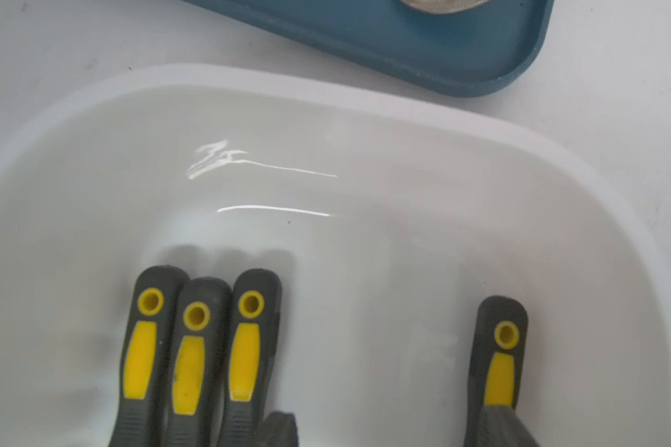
In 3D, how far are the fingertips from the single file at 497,355? Roughly is fine. Answer in a sentence.
Answer: The separation between the fingertips and the single file at 497,355 measures 57 mm.
Forward gap along the approach axis between gripper tips and the trio at 190,365? Roughly is fine. Answer in a sentence.
Answer: Along the tool axis, the trio at 190,365 sits beyond the tool tip by 28 mm.
sideways move needed to align with the trio at 190,365? Roughly is fine. Answer in a sentence.
Answer: Seen from the wrist camera, the trio at 190,365 is offset from the fingertips by 59 mm to the left.
